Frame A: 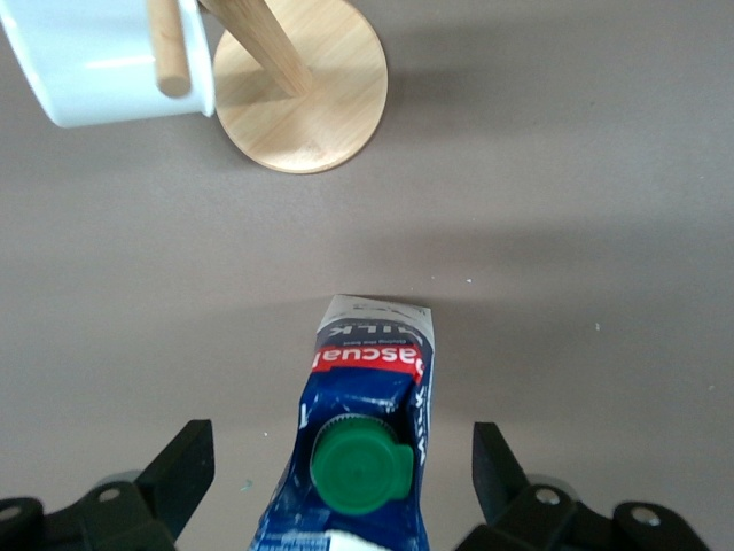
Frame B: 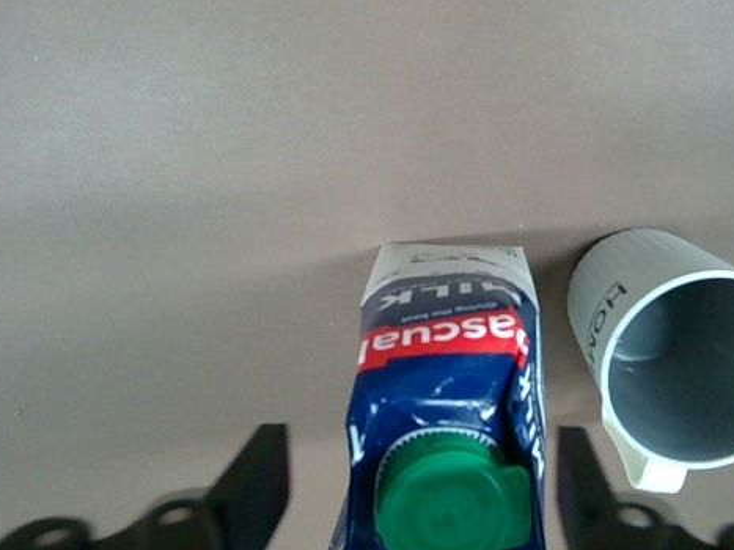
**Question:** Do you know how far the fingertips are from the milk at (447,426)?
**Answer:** 0.033 meters

